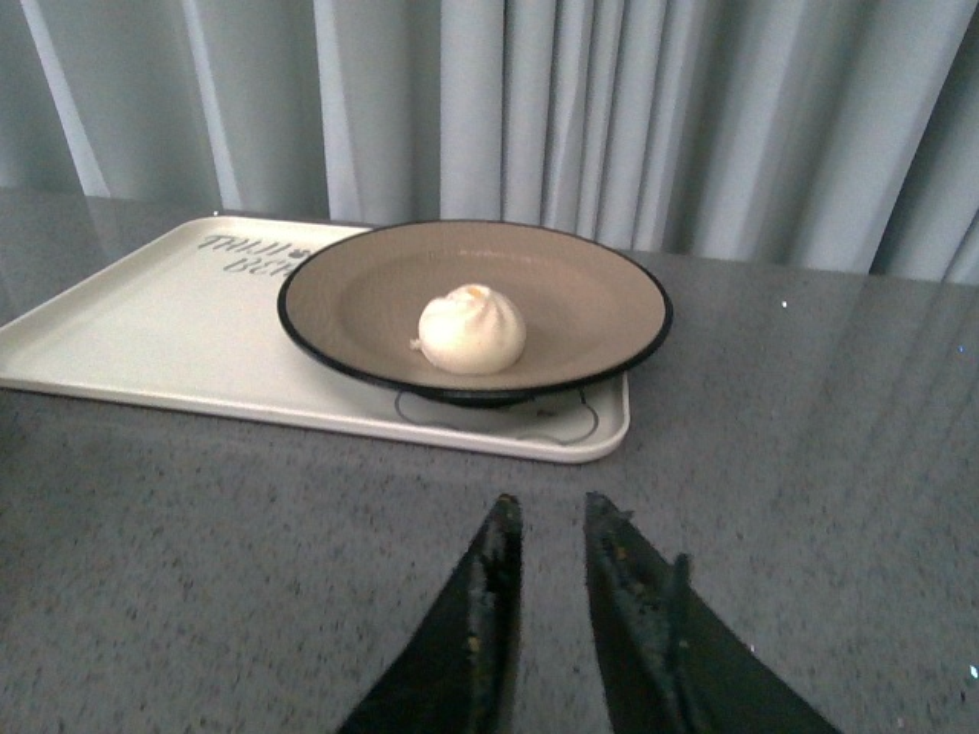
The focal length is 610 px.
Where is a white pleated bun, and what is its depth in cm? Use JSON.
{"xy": [471, 329], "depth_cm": 32.6}
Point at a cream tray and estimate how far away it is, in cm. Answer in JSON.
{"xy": [138, 314], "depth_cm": 43.9}
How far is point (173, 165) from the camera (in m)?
0.641
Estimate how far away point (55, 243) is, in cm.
55.8
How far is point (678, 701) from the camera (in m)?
0.062
